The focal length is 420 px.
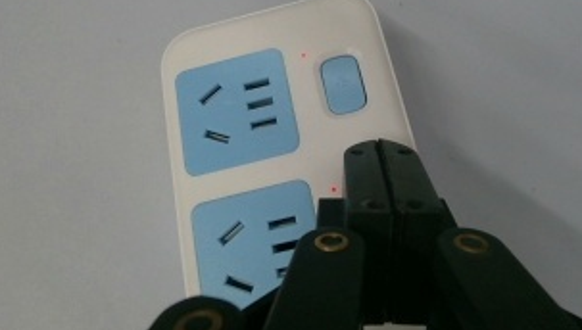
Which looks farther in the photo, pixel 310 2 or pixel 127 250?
pixel 127 250

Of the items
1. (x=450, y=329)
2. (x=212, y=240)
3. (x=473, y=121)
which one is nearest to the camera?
(x=450, y=329)

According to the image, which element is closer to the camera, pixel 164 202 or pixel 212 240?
pixel 212 240

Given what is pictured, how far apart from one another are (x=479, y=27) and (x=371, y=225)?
4.27 inches

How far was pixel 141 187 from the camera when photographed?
0.510 feet

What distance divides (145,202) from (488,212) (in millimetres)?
118

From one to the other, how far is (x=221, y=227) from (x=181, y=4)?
10.0cm

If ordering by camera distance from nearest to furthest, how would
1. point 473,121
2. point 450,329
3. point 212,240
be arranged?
point 450,329, point 212,240, point 473,121

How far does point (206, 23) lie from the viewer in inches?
6.48

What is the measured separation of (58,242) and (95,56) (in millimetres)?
73

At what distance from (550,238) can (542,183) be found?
18 millimetres

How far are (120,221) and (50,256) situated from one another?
0.028 metres

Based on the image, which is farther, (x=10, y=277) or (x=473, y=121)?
(x=10, y=277)

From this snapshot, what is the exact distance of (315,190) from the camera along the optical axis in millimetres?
114

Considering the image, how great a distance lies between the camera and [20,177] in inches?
6.59

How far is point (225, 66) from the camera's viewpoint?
0.418 feet

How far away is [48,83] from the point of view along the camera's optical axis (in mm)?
174

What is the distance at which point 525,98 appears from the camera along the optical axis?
0.136m

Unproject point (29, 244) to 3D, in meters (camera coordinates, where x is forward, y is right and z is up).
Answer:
(0.160, -0.093, -0.028)

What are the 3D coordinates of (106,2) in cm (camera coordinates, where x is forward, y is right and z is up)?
(17.7, -7.6, 6.7)

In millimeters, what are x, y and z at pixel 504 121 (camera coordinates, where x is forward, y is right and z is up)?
(136, 73, 15)

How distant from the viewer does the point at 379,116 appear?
0.377 feet

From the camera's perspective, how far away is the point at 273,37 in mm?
127
